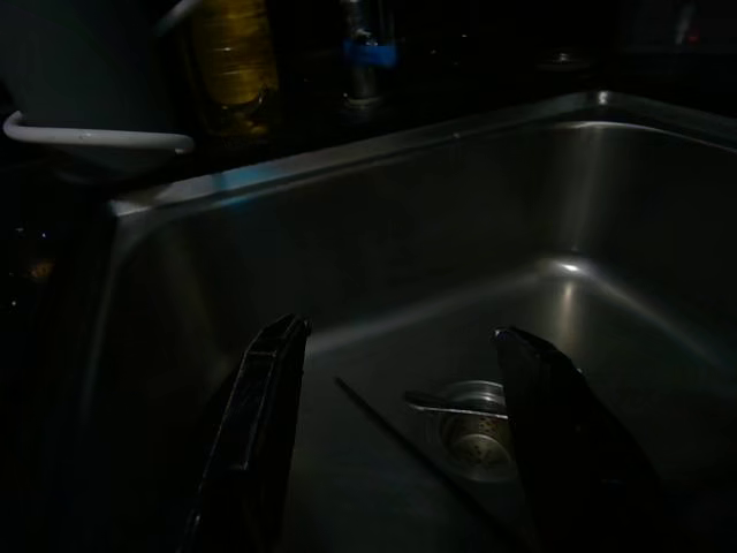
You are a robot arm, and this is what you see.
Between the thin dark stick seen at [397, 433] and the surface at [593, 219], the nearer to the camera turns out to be the thin dark stick seen at [397, 433].
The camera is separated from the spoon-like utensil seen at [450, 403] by 44.0 cm.
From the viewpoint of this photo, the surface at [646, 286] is 48.3 cm away.
